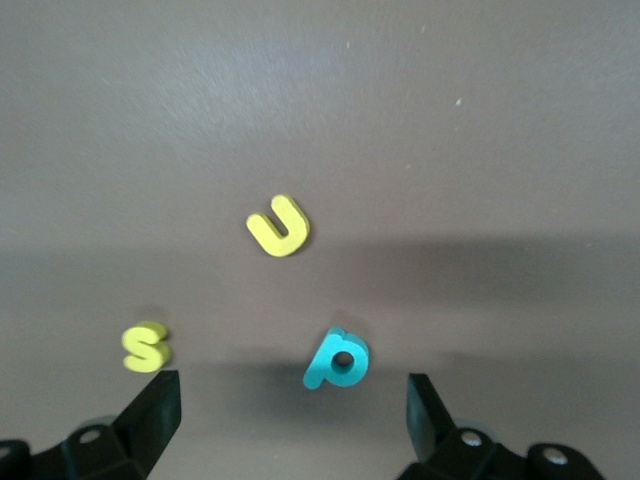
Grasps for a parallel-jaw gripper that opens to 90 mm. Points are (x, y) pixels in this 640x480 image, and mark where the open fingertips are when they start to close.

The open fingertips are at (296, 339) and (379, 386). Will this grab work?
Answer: Yes

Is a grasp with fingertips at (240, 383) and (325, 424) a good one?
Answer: No

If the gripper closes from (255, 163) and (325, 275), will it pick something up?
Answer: Yes

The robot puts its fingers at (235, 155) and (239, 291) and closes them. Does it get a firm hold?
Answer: No

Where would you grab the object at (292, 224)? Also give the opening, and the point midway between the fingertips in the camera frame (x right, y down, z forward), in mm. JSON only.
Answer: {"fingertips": [[244, 254], [321, 196]], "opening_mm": 46, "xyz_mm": [-19, -7, 180]}

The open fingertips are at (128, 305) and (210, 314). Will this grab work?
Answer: No

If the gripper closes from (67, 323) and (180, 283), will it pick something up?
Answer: No

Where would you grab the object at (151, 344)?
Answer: [[113, 339], [189, 346]]

